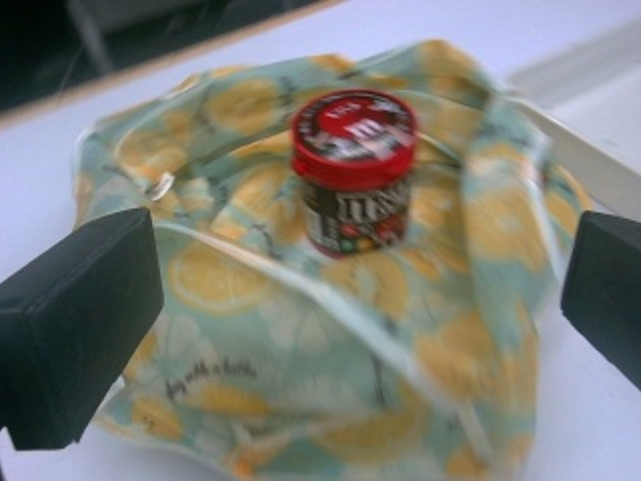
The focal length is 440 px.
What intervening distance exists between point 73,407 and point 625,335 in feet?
0.301

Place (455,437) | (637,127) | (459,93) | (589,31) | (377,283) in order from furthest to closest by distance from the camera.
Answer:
(589,31) > (637,127) > (459,93) > (377,283) > (455,437)

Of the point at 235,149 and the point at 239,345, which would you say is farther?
the point at 235,149

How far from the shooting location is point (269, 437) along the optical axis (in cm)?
17.3

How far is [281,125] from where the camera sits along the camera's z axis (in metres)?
0.269

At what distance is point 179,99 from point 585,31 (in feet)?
1.437

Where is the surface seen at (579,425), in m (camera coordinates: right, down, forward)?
(0.117, 0.083, 0.191)

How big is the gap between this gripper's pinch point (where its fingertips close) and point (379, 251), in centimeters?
11.6

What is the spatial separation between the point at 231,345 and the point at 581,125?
325mm

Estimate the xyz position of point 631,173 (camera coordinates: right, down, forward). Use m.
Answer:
(0.210, -0.045, 0.285)

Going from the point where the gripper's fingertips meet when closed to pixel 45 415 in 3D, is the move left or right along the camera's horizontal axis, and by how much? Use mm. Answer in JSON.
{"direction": "left", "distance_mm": 52}

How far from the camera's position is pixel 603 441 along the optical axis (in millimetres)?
185

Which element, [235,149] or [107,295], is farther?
[235,149]

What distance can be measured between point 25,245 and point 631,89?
1.622ft

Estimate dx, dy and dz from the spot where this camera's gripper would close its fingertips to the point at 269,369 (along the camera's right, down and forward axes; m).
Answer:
(-0.032, 0.047, 0.054)

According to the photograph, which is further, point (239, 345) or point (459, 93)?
point (459, 93)

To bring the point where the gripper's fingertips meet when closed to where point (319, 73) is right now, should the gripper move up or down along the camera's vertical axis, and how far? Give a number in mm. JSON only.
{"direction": "up", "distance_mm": 102}

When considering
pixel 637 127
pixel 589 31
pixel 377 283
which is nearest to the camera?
pixel 377 283

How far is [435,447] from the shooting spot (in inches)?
6.57

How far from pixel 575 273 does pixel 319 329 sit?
98 millimetres

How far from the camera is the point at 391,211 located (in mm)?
216

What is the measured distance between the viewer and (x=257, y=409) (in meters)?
0.171

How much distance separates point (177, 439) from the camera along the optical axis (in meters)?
0.179

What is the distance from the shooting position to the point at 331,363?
16.3 centimetres

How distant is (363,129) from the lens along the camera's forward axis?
0.211m

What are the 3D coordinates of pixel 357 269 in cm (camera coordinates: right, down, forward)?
(1.9, 1.5, 21.8)

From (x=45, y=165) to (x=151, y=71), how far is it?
0.168m
